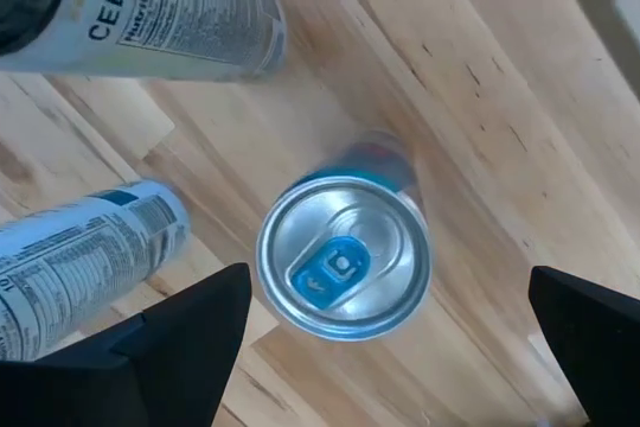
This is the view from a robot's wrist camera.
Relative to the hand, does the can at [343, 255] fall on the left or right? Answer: left
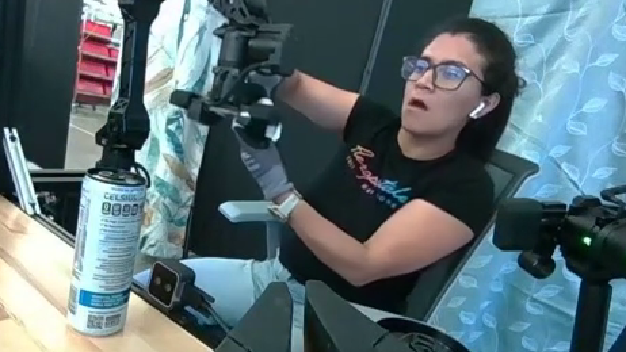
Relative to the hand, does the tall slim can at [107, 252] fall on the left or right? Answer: left
